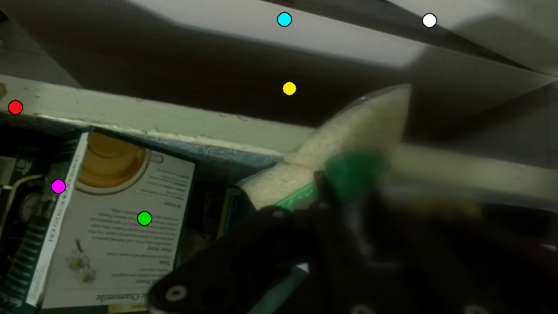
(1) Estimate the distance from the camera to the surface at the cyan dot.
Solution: It's roughly 22.1 cm from the lens.
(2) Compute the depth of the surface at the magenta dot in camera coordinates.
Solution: I'd estimate 19.6 cm.
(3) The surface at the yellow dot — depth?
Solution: Roughly 32.1 cm from the viewpoint.
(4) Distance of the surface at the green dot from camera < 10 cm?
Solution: No.
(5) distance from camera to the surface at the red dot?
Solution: 19.1 cm from the camera.
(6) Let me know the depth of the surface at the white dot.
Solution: Roughly 20.5 cm from the viewpoint.
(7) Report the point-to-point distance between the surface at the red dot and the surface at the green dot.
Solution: roughly 10.0 cm
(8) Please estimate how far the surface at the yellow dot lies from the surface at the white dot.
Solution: 14.5 cm or so.
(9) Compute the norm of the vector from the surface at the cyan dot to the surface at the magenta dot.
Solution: I'd say 18.0 cm.
